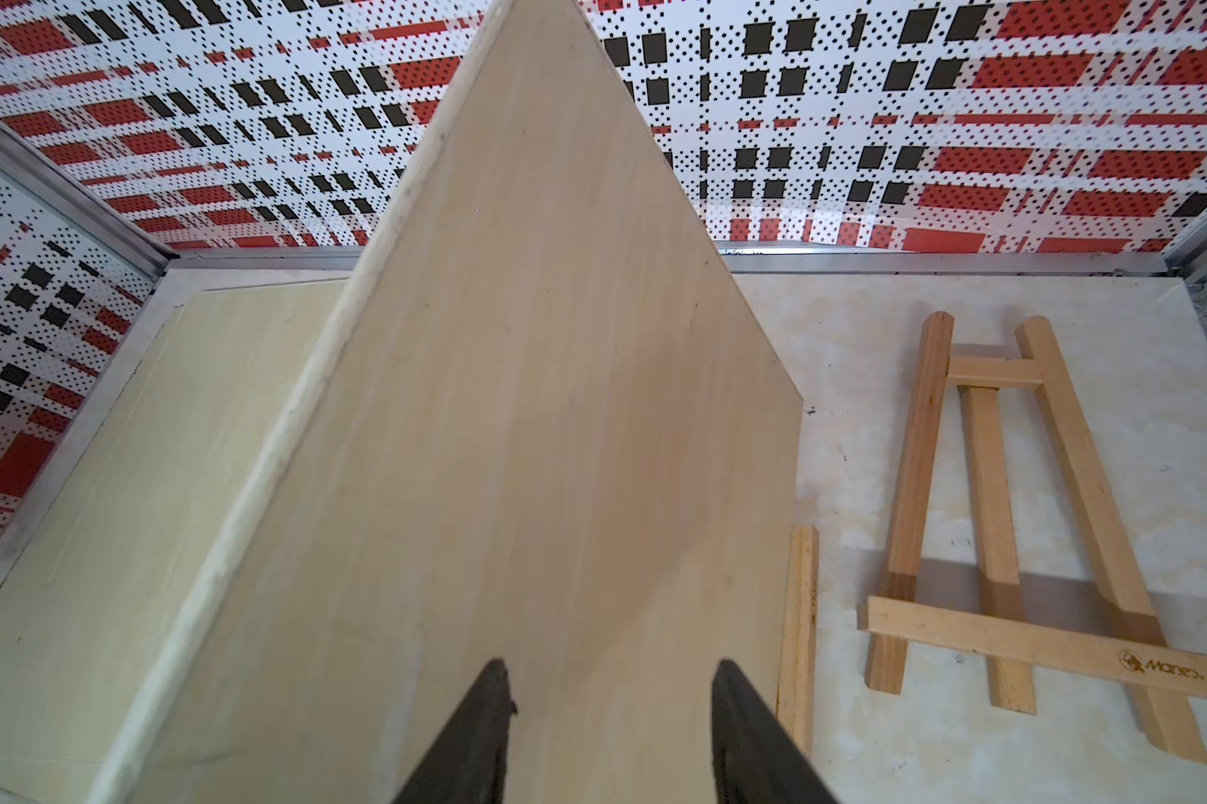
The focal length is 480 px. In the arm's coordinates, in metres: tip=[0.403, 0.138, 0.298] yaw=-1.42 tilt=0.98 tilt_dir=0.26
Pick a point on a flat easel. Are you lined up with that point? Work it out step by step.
Flat easel: at (1022, 645)
Spot straight below the gripper: (643, 701)
Gap right in the image: about 0.215 m
Gap up in the image: about 0.031 m
Image right, in the arm's axes = (cos(yaw), sin(yaw)) = (cos(-1.42), sin(-1.42)) = (0.150, -0.989)
Image up, in the arm's axes = (-sin(yaw), cos(yaw)) = (0.989, 0.150)
Move = gap right * image right + gap up * image up = 0.215 * (0.150, -0.989) + 0.031 * (0.989, 0.150) = (0.063, -0.208) m
New position = tip + move = (0.403, 0.138) + (0.063, -0.208) = (0.466, -0.070) m
Length of the move = sqrt(0.063^2 + (-0.208)^2) = 0.217 m
Lined up (within 0.02 m)? 0.217 >= 0.02, so no
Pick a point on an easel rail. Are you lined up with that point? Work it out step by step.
Easel rail: at (797, 630)
Spot straight below the gripper: (643, 701)
Gap right in the image: about 0.088 m
Gap up in the image: about 0.039 m
Image right, in the arm's axes = (cos(yaw), sin(yaw)) = (cos(-1.42), sin(-1.42)) = (0.150, -0.989)
Image up, in the arm's axes = (-sin(yaw), cos(yaw)) = (0.989, 0.150)
Move = gap right * image right + gap up * image up = 0.088 * (0.150, -0.989) + 0.039 * (0.989, 0.150) = (0.052, -0.081) m
New position = tip + move = (0.403, 0.138) + (0.052, -0.081) = (0.455, 0.057) m
Length of the move = sqrt(0.052^2 + (-0.081)^2) = 0.096 m
Lined up (within 0.02 m)? 0.096 >= 0.02, so no
